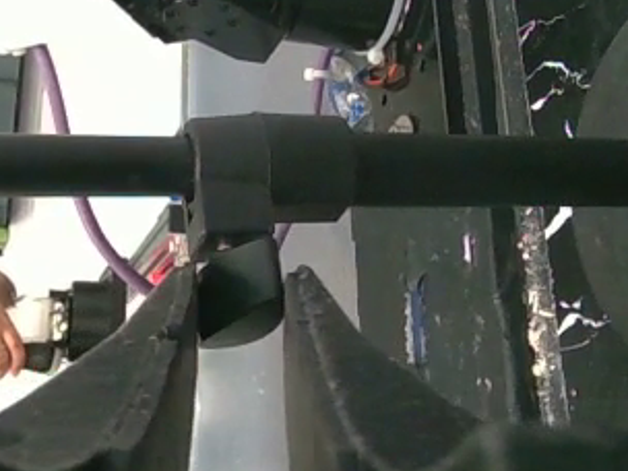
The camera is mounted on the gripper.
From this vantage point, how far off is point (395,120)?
Roughly 391 mm from the viewpoint.

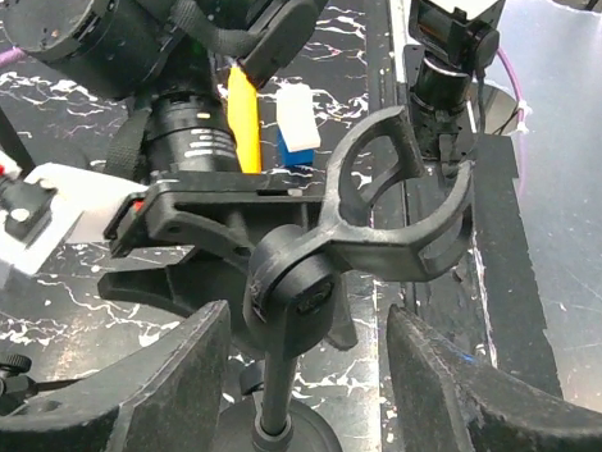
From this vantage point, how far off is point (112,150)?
Roughly 270 mm from the viewpoint.

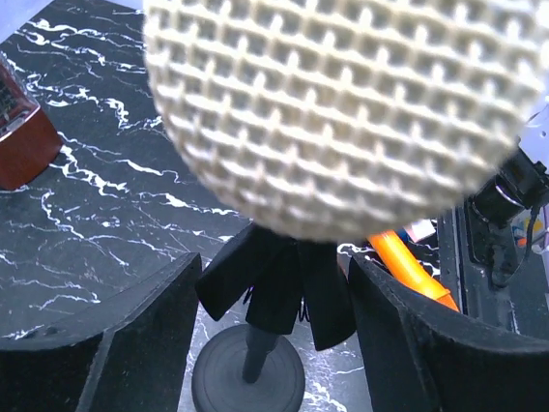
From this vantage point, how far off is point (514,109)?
Roughly 61 mm from the viewpoint.

